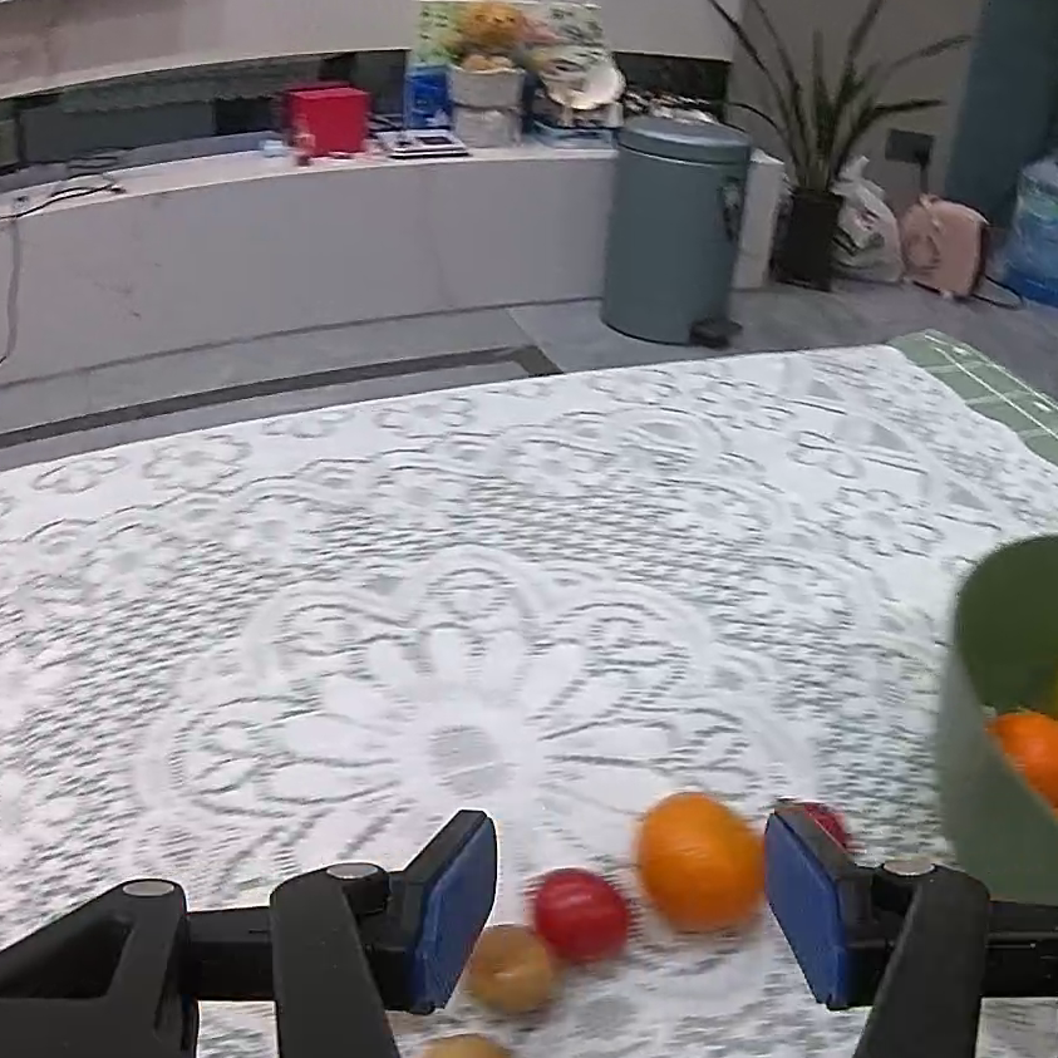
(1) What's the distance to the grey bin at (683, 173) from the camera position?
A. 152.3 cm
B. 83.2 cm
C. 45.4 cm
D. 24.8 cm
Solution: A
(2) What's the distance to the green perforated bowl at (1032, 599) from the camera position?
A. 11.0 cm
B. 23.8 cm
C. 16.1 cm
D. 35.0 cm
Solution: D
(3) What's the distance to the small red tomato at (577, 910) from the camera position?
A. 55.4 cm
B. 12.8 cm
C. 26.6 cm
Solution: C
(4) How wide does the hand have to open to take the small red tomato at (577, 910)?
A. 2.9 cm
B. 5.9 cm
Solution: A
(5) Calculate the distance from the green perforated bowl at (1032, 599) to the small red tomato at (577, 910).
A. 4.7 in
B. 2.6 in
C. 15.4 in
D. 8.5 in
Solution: D
